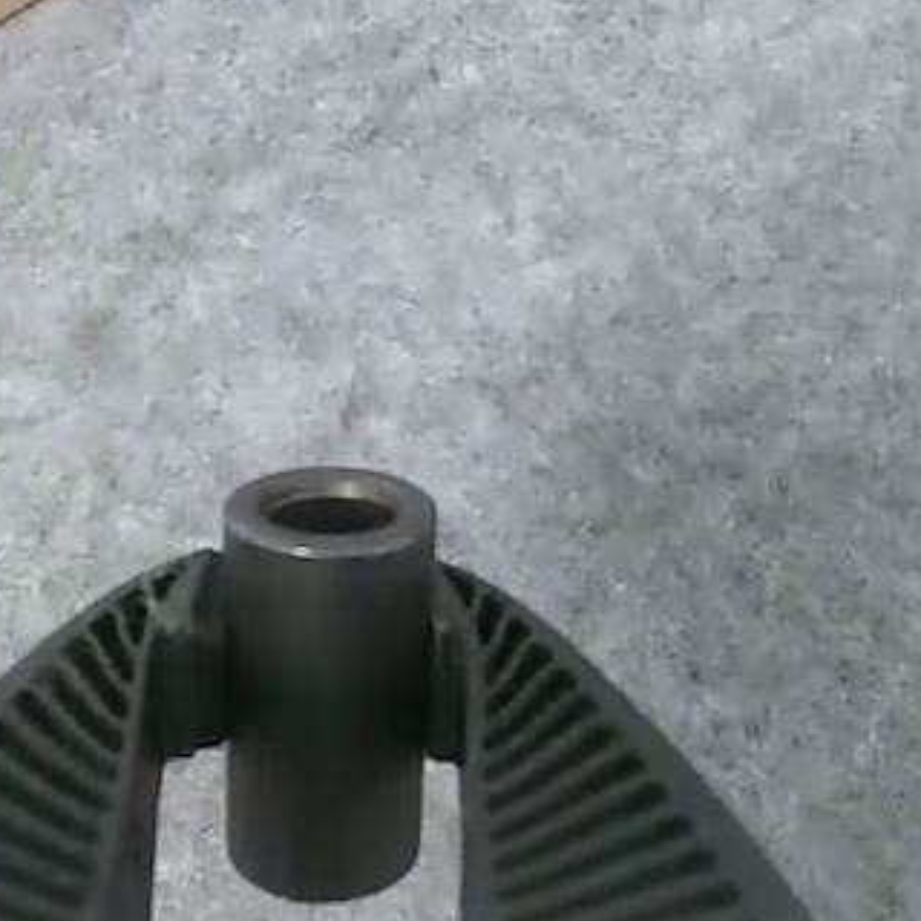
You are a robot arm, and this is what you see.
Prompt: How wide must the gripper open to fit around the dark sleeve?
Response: 19 mm

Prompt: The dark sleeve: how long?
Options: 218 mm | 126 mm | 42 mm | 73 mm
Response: 42 mm

